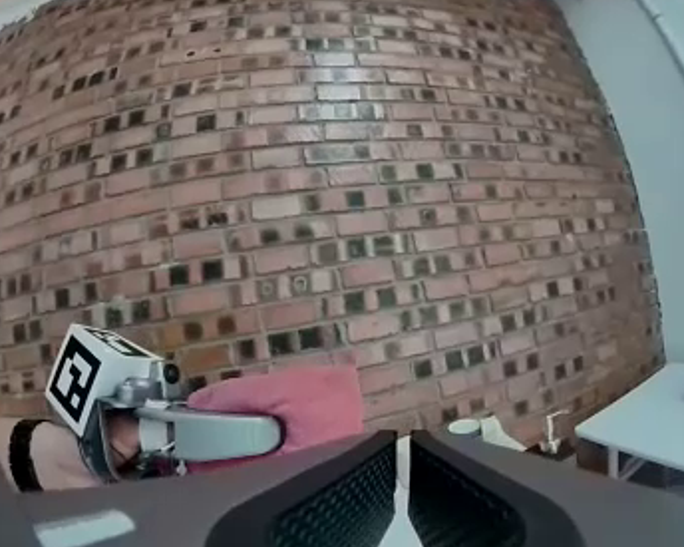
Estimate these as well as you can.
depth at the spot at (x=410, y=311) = 677mm
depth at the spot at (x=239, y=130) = 703mm
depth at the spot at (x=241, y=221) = 676mm
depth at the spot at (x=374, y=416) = 640mm
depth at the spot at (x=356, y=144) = 720mm
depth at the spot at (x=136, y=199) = 665mm
